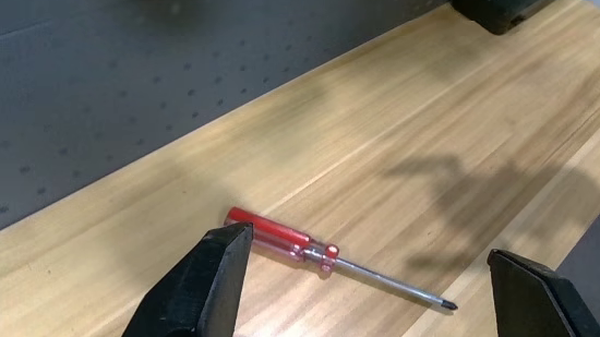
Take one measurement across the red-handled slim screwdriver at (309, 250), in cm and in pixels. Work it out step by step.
Actual span ≈ 17.8 cm
Endpoints: (226, 218), (457, 308)
Span in pixels = √((457 - 226)² + (308 - 218)²) = 248 px
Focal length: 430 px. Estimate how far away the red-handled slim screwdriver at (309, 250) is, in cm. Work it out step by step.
Depth = focal length · actual span / span in pixels = 430 · 17.8 / 248 = 30.9 cm
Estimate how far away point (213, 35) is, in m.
0.31
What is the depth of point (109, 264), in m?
0.30
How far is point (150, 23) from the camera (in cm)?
26.7
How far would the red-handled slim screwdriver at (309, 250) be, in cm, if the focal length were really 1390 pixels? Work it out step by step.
Depth = focal length · actual span / span in pixels = 1390 · 17.8 / 248 = 99.8 cm
